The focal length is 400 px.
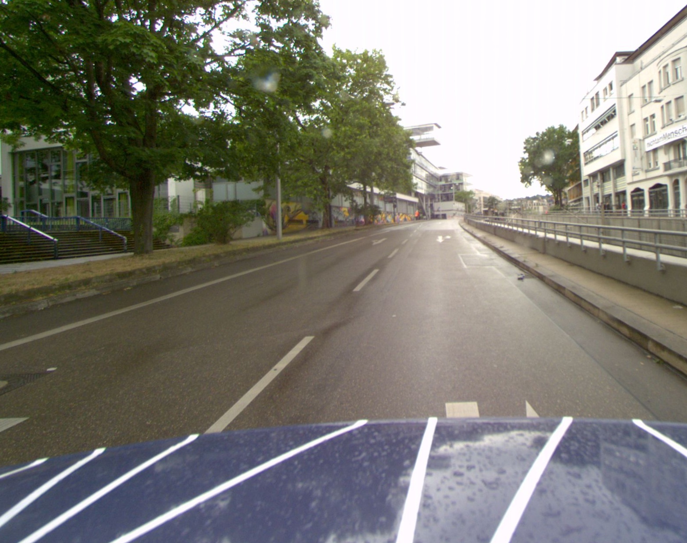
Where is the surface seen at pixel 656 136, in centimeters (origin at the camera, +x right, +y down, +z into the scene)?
(3008, -1264, 3161)

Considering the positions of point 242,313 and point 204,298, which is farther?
point 204,298

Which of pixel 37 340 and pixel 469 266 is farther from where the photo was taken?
pixel 469 266

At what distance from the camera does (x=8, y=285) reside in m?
12.1

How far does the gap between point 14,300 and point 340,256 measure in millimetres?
9770

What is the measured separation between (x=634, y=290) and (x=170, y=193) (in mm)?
34570

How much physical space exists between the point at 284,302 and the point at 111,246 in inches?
850

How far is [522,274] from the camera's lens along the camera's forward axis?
31.0 feet

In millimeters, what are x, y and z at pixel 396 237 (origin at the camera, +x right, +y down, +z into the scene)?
(3713, -2260, 26303)

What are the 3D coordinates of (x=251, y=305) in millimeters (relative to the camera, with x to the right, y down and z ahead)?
(-1676, 617, 8700)

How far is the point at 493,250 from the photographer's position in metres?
14.8

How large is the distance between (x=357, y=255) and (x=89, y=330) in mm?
10364

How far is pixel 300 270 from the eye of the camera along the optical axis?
1345 centimetres

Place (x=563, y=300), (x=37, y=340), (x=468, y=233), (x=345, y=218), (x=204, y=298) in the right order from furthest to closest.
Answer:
(x=345, y=218) > (x=468, y=233) > (x=204, y=298) > (x=37, y=340) > (x=563, y=300)

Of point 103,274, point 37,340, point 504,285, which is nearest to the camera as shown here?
point 37,340

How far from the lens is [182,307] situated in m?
8.95

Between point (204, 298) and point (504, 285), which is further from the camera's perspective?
point (204, 298)

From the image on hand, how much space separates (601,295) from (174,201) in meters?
33.9

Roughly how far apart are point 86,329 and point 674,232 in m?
21.1

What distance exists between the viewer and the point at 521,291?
7632mm

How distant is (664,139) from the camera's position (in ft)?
99.3

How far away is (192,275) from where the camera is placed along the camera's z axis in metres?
13.6

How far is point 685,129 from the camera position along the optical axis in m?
27.2
